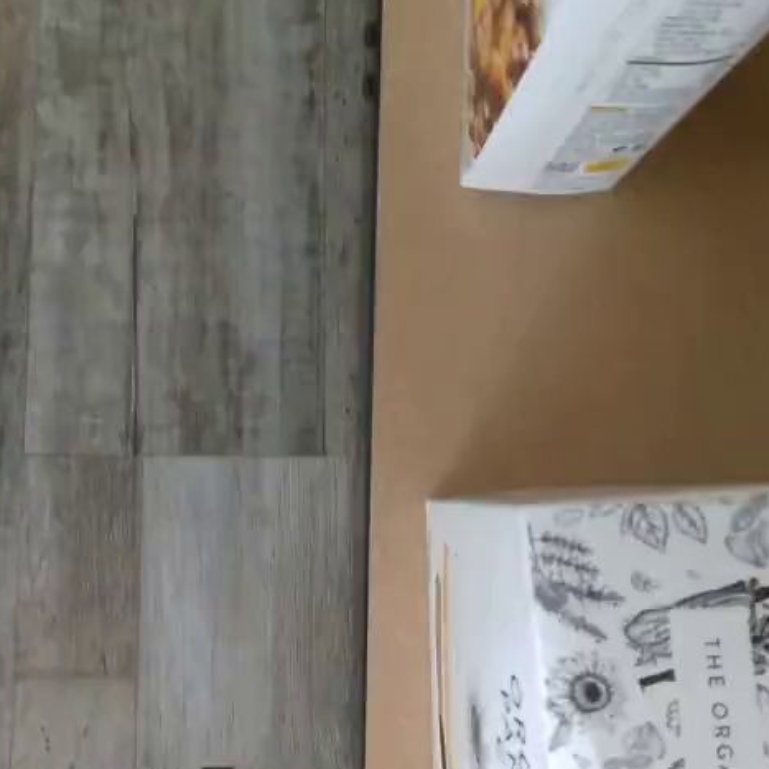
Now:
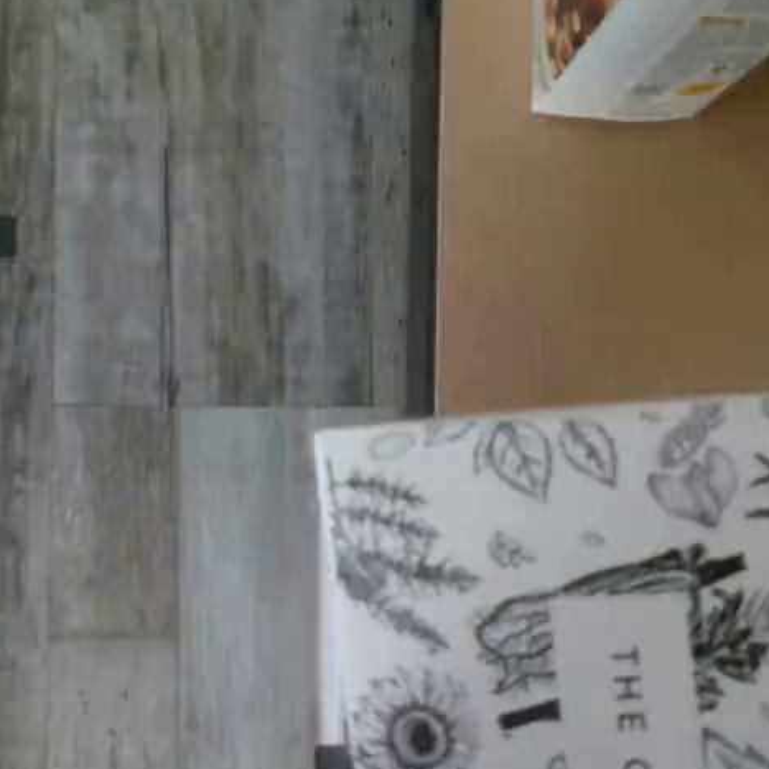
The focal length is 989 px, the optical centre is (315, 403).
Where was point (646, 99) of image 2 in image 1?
[560, 175]
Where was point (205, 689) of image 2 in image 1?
[162, 727]
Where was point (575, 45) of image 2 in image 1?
[486, 130]
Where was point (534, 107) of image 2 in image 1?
[462, 182]
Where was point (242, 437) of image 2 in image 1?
[202, 485]
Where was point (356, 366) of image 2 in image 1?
[310, 419]
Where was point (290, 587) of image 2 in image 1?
[245, 629]
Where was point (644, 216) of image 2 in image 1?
[565, 281]
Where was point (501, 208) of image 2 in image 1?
[432, 273]
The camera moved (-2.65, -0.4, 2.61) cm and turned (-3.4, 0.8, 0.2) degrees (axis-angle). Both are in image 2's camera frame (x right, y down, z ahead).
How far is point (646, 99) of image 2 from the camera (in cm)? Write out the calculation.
In image 1: (560, 175)
Lens distortion: small
Corrected for the turn = (560, 175) rotated by (3.4, -0.8, -0.2) degrees = (548, 112)
Disparity in x = 548 - 646 = -98 px
Pixels from centre = 548 - 315 = 233 px
Depth = (focal length * move right - pixels from centre * move ahead) / disparity = (989 * (-2.65) - 233 * 2.61) / (-98) = (-2620.85 - 608.13) / (-98) = -3228.98 / (-98) = 32.9 cm
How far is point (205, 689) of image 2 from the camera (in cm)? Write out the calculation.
In image 1: (162, 727)
Lens distortion: small
Corrected for the turn = (162, 727) rotated by (3.4, -0.8, -0.2) degrees = (152, 664)
Disparity in x = 152 - 205 = -53 px
Pixels from centre = 152 - 315 = -163 px
Depth = (focal length * move right - pixels from centre * move ahead) / disparity = (989 * (-2.65) - (-163) * 2.61) / (-53) = (-2620.85 - (-425.43)) / (-53) = -2195.42 / (-53) = 41.4 cm
